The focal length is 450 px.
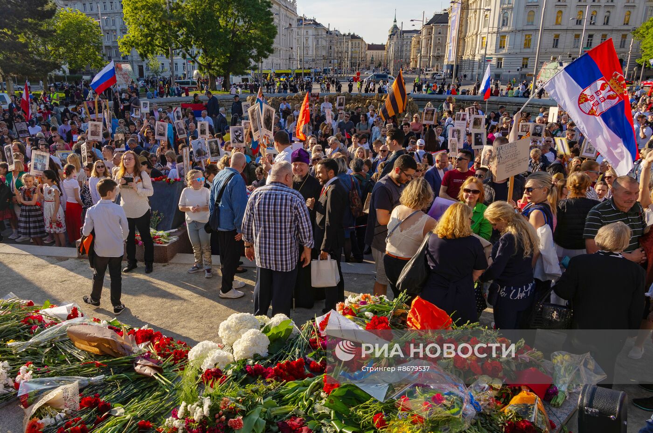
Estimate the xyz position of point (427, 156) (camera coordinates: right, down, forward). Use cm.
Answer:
(204, -121, 912)

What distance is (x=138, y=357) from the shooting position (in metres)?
3.39

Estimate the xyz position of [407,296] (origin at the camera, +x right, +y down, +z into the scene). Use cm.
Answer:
(72, 72, 405)

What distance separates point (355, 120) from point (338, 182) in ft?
49.8

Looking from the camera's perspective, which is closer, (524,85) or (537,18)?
(524,85)

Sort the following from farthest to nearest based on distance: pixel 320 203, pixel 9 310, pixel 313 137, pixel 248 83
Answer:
pixel 248 83
pixel 313 137
pixel 320 203
pixel 9 310

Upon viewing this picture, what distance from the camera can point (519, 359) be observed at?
3.18 m

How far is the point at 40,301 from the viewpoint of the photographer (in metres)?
5.84

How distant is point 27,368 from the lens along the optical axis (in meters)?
3.33

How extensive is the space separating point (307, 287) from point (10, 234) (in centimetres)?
724

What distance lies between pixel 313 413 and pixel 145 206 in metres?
4.83

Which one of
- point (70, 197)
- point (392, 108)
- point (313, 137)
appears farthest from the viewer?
point (392, 108)

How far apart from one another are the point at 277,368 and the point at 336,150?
7186mm

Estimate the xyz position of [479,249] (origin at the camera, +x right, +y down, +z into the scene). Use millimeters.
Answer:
(1296, 279, 3850)

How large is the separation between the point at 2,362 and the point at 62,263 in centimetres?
406

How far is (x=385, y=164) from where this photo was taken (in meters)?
7.14

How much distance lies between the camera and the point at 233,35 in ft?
134

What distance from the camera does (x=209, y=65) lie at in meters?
39.7

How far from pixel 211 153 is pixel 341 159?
524 centimetres

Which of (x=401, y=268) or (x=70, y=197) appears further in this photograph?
(x=70, y=197)

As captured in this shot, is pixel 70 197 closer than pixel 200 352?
No

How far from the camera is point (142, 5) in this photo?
36312mm

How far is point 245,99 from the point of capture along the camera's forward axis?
33.7 metres
